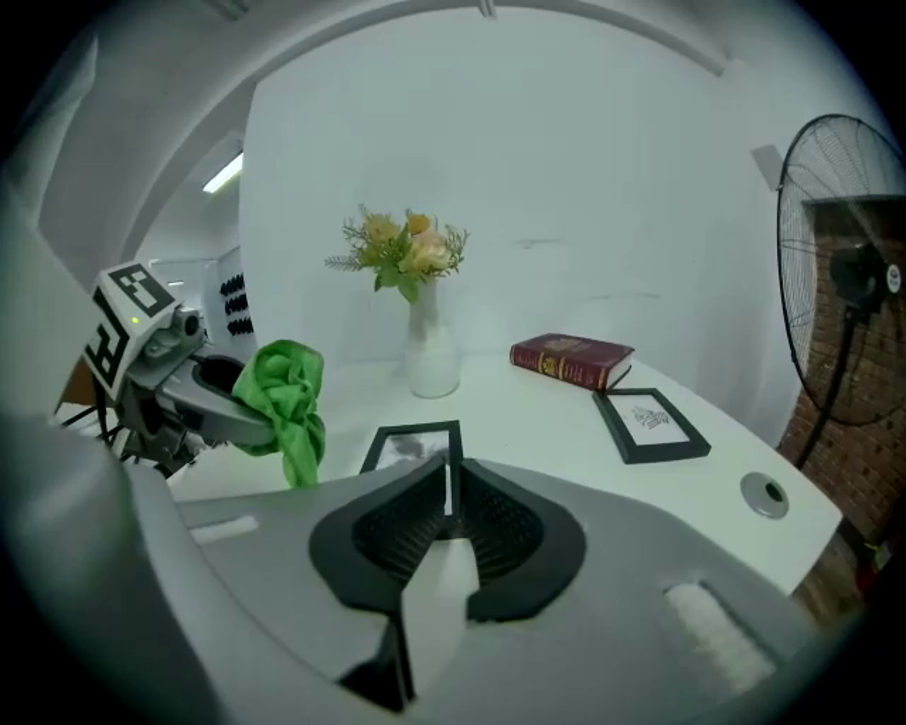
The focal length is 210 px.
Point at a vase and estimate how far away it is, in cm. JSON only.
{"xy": [432, 358], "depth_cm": 34.8}
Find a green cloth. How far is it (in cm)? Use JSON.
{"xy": [278, 384], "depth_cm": 14.5}
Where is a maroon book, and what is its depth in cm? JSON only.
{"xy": [581, 361], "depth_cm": 33.5}
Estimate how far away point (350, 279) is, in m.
0.549
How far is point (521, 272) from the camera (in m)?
0.506
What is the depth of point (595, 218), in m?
0.442
